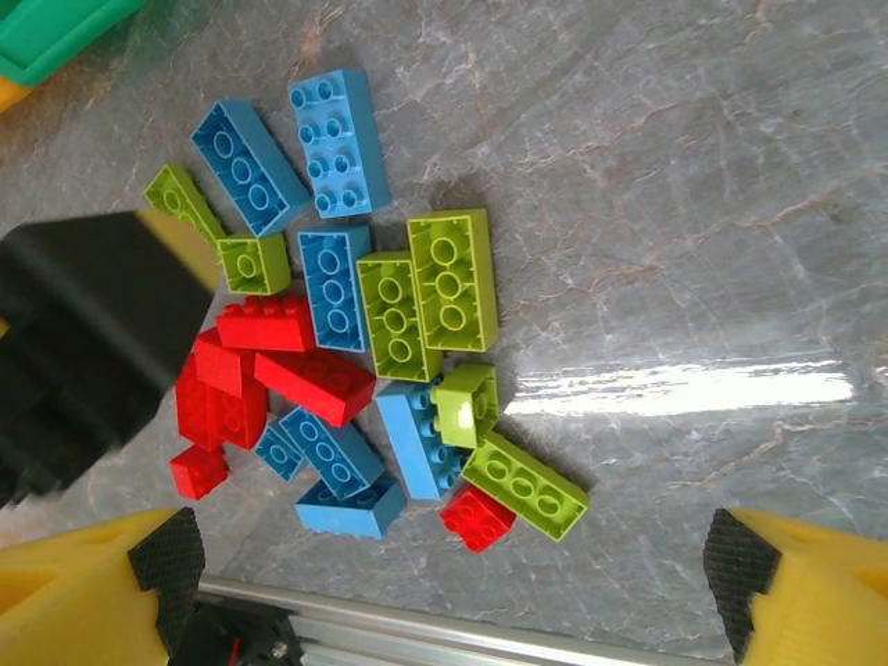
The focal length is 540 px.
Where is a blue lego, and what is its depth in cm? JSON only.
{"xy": [365, 514], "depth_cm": 32.1}
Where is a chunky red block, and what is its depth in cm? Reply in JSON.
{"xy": [322, 382], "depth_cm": 30.3}
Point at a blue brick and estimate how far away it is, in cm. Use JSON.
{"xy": [330, 103], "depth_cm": 24.6}
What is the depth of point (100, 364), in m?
0.157
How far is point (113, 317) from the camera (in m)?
0.156
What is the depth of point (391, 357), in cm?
29.0
